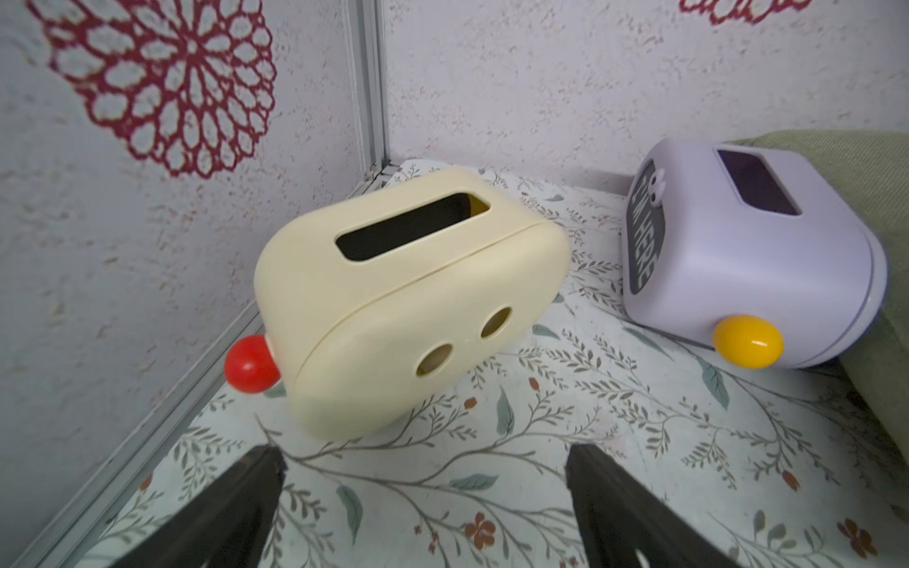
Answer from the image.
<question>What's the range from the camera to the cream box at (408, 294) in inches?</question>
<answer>5.5</answer>
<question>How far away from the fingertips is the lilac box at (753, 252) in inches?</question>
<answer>8.5</answer>
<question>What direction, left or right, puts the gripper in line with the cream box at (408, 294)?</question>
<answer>left</answer>
